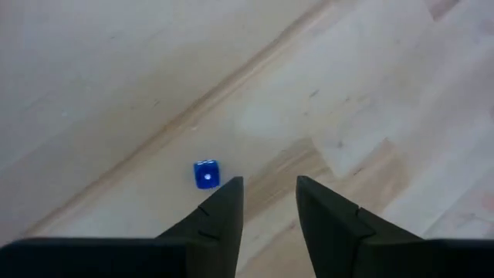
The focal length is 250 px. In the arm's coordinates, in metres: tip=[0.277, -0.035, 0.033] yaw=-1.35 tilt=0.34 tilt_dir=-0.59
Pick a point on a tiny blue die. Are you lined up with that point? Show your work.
Tiny blue die: at (206, 175)
Going straight down, the gripper lands at: (245, 163)
Gap right in the picture ≈ -0.025 m
Gap up in the picture ≈ -0.004 m
Picture right, in the arm's axes = (cos(yaw), sin(yaw)) = (cos(-1.35), sin(-1.35)) = (0.219, -0.976)
Picture up, in the arm's axes = (-sin(yaw), cos(yaw)) = (0.976, 0.219)
Move = gap right * picture right + gap up * picture up = -0.025 * (0.219, -0.976) + (-0.004) * (0.976, 0.219) = (-0.009, 0.024) m
Goal = tip + move = (0.277, -0.035) + (-0.009, 0.024) = (0.268, -0.011) m
Length of the move = sqrt((-0.009)^2 + 0.024^2) = 0.026 m
Lined up (within 0.02 m)? 0.026 >= 0.02, so no
